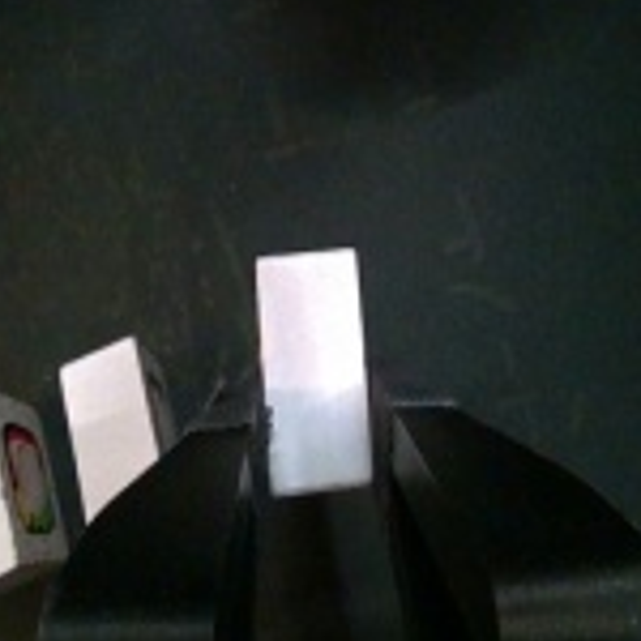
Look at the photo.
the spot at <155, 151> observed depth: 0.227 m
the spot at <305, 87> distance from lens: 0.231 m
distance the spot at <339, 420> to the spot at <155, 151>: 0.123 m
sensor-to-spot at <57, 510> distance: 0.200 m
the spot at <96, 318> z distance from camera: 0.216 m
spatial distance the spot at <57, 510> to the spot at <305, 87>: 0.131 m
